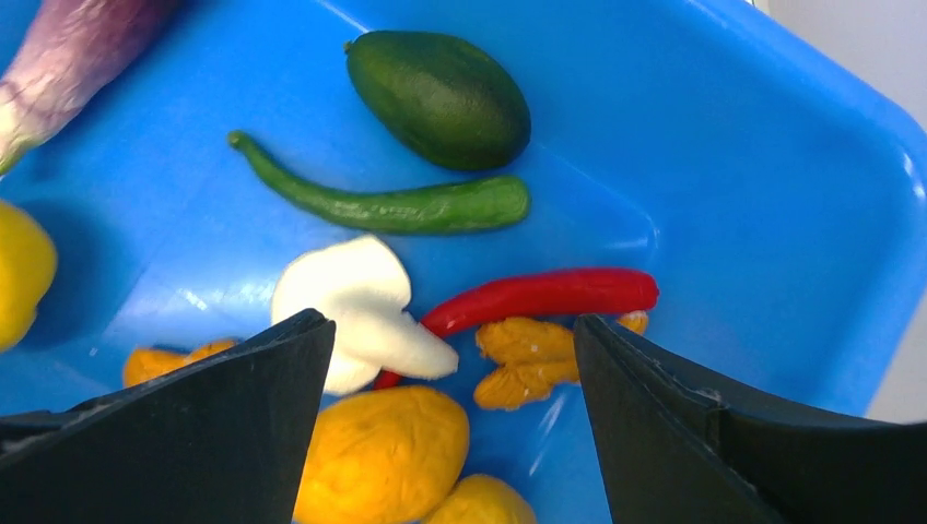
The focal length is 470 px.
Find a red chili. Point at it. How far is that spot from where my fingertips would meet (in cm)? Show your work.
Where the fingertips would meet: at (451, 317), depth ≈ 14.9 cm
Red chili: at (587, 289), depth ≈ 24.1 cm
Ahead = object depth - fingertip depth = 24.1 - 14.9 = 9.2 cm
Right of the fingertips ≈ 6.8 cm
Down from the fingertips ≈ -0.3 cm
Distance = √(ahead² + right² + down²) = √(9.2² + 6.8² + (-0.3)²) = 11.4 cm
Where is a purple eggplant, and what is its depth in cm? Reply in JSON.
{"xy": [87, 35], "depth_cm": 21.4}
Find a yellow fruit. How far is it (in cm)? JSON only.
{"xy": [390, 436], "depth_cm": 20.5}
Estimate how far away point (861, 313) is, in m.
0.162
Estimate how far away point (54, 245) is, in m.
0.239
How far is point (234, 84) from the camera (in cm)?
25.3
